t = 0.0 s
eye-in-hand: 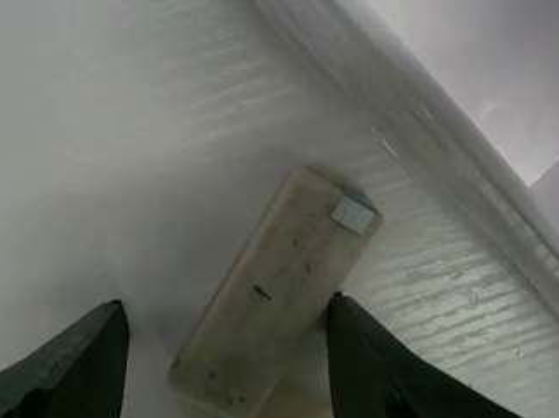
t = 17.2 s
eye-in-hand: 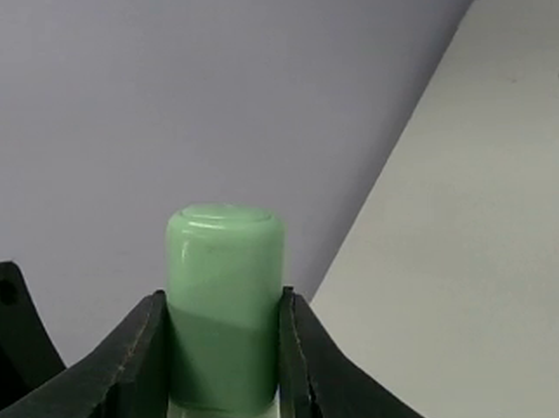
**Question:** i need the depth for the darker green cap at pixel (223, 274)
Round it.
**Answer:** approx. 13 centimeters

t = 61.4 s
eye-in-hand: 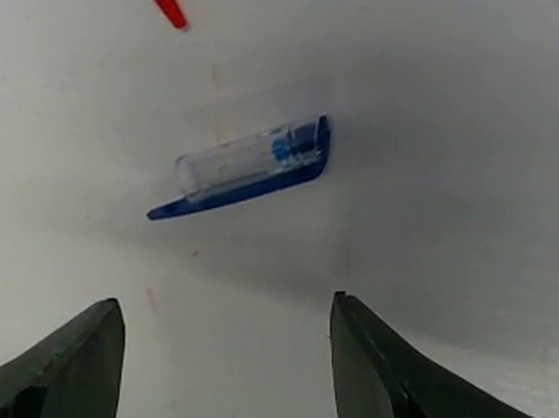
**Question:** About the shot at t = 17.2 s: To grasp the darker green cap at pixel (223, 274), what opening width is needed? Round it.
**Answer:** approx. 2 centimeters

